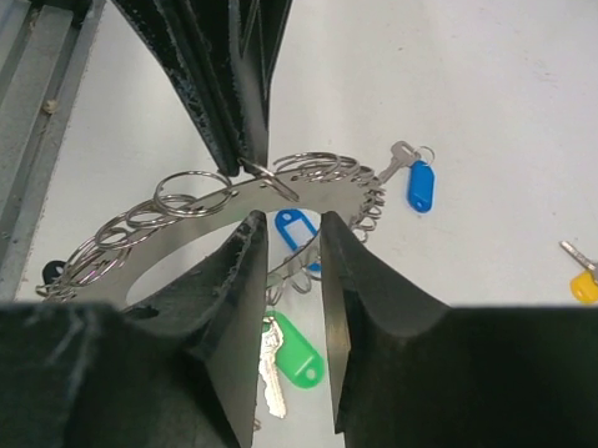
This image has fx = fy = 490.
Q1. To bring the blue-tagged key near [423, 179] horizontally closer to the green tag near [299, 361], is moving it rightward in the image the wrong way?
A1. yes

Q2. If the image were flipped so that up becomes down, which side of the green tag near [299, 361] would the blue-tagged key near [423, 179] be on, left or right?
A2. right

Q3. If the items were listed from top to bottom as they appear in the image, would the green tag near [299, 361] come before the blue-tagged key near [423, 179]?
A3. no

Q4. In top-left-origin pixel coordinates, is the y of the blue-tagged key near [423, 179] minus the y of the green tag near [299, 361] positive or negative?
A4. negative

